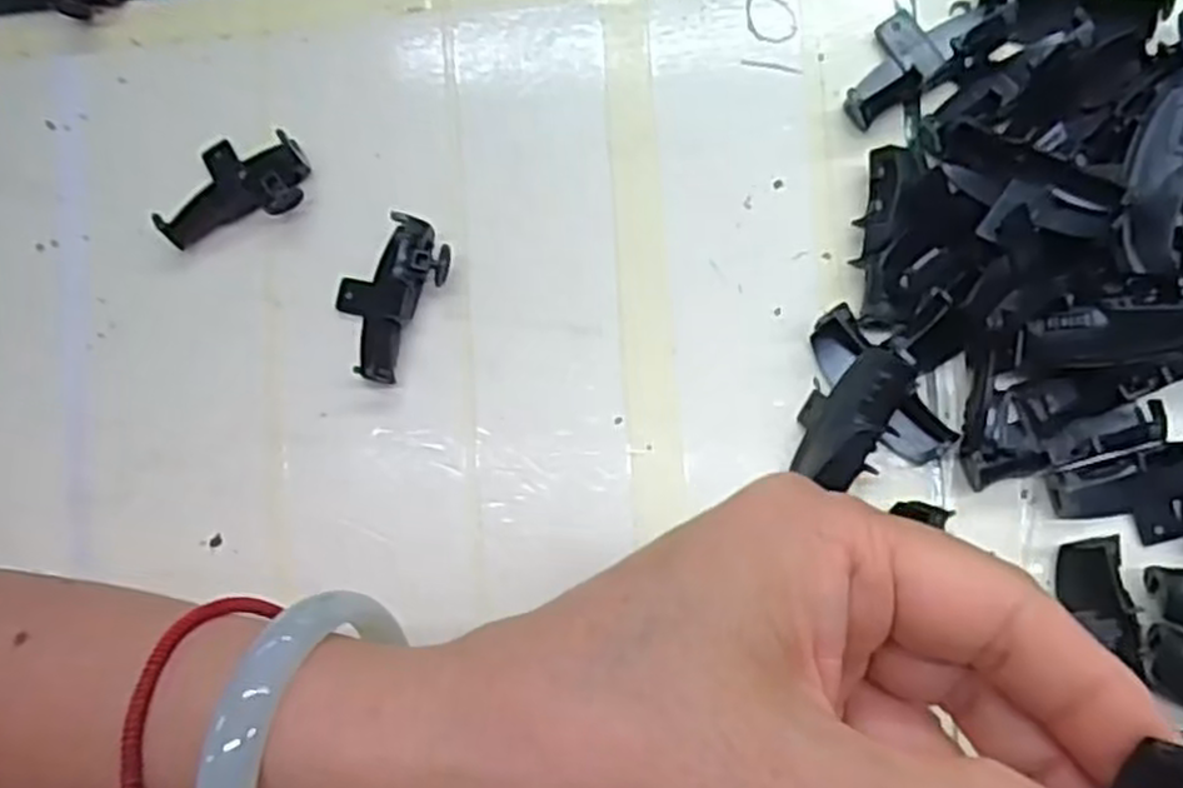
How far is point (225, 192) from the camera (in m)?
0.239
